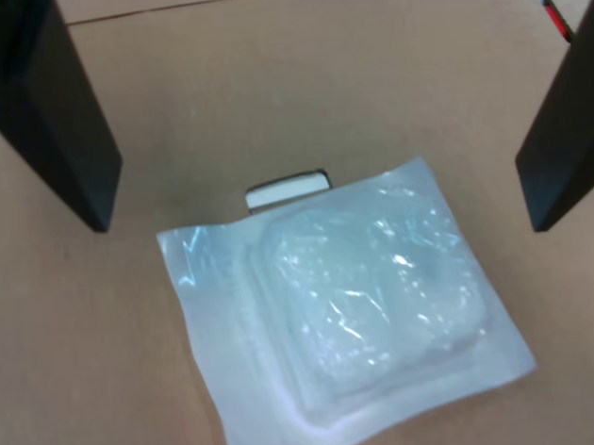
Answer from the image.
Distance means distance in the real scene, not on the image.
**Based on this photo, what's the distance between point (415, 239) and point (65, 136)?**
9.2 centimeters

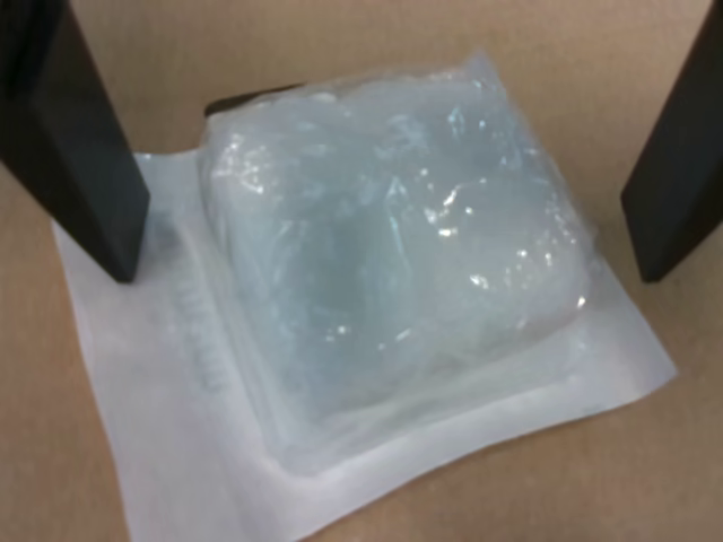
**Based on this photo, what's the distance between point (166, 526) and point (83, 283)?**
4.2 centimeters

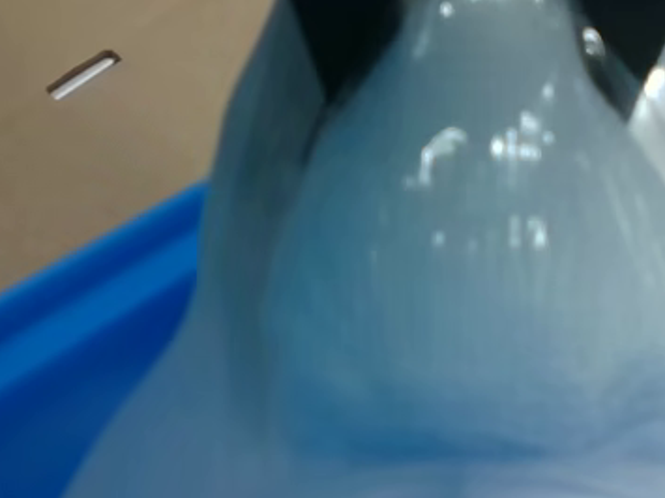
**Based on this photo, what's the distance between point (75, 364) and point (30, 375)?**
0.7 centimeters

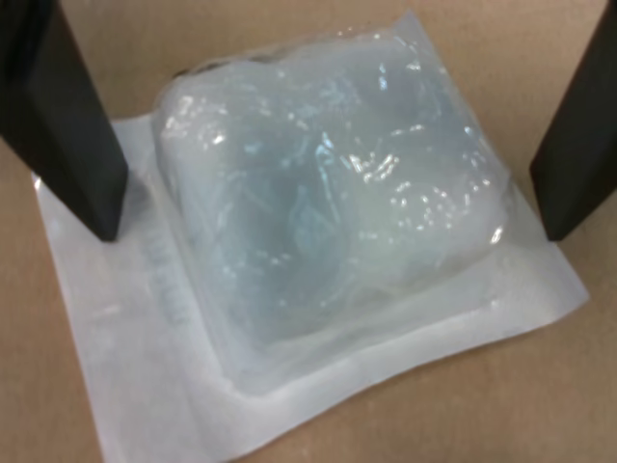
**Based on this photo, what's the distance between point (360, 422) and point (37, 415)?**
5.3 centimeters

